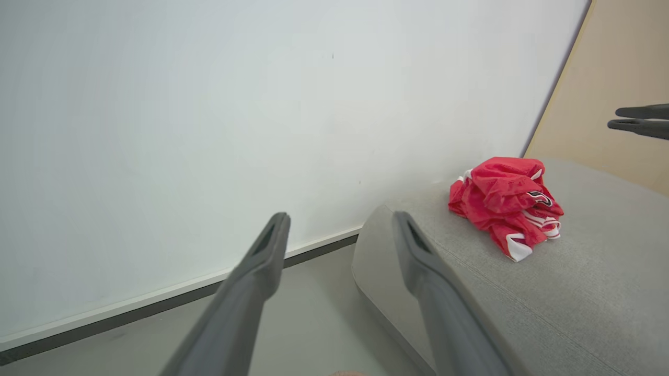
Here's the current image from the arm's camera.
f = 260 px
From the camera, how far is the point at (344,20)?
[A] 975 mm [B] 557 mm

[B] 557 mm

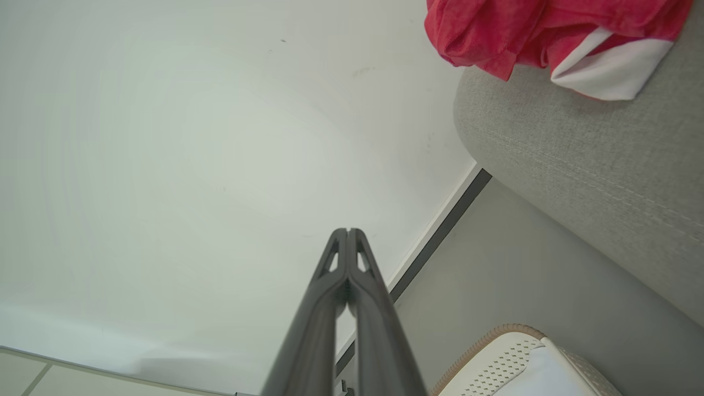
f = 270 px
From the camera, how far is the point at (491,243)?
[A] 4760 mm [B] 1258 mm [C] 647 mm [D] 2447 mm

[C] 647 mm

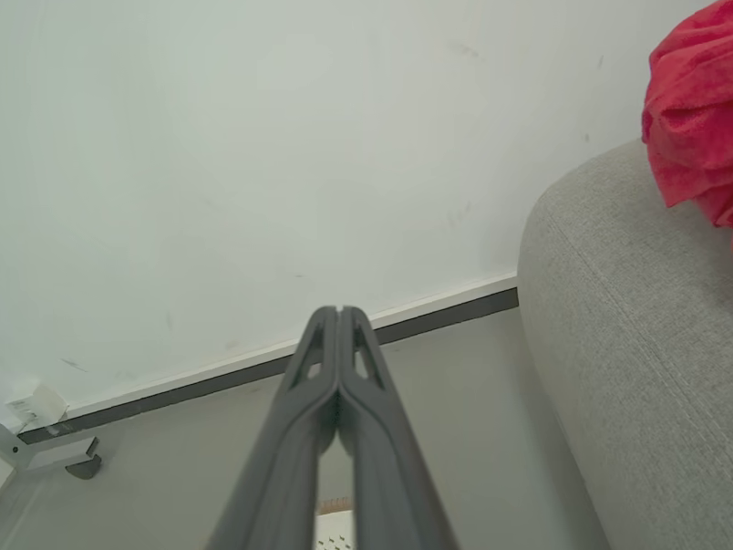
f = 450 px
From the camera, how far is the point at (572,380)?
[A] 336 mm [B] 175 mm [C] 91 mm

[A] 336 mm

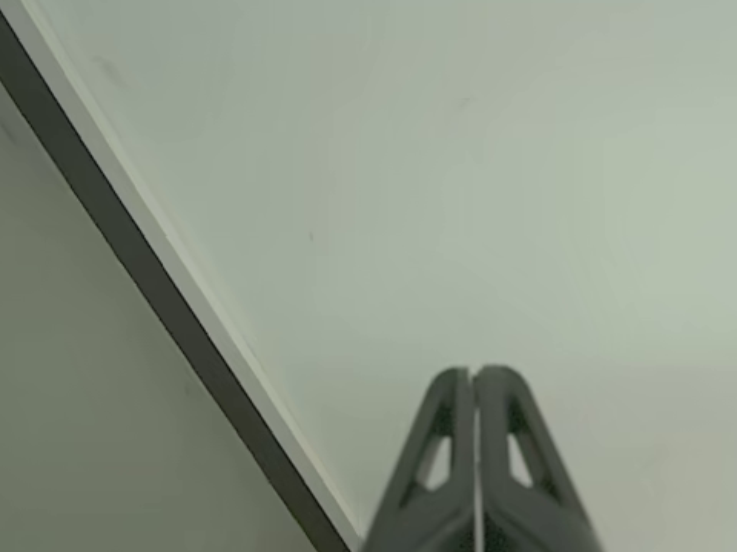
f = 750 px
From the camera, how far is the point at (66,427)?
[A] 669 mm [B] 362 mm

[A] 669 mm

